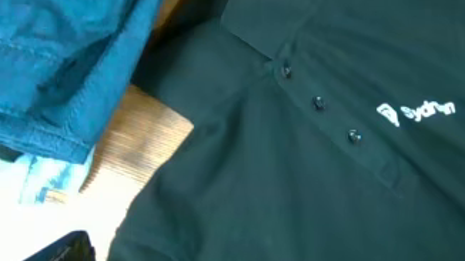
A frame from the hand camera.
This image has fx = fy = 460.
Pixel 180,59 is 0.015 meters above the table.
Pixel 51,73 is 0.090 meters above the table.
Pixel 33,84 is 0.093 meters above the table.
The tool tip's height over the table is 0.274 meters.
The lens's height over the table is 0.371 meters.
